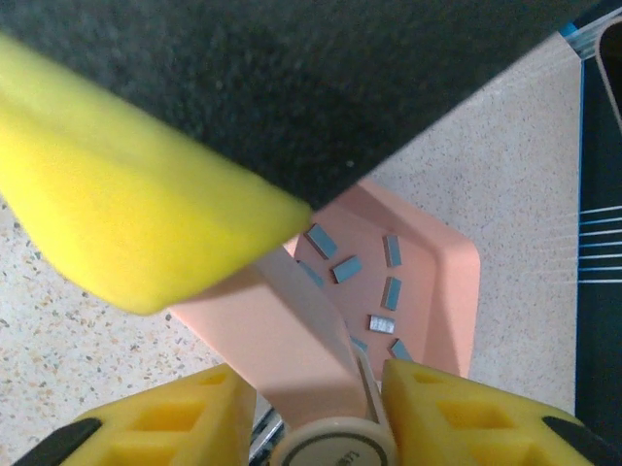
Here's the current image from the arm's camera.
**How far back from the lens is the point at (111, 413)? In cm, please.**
7 cm.

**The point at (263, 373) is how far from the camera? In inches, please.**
3 in.

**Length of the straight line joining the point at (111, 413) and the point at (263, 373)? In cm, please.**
3 cm.

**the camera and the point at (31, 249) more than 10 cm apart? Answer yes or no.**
Yes.

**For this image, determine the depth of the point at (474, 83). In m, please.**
0.03 m.

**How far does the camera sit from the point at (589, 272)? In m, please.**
0.54 m.

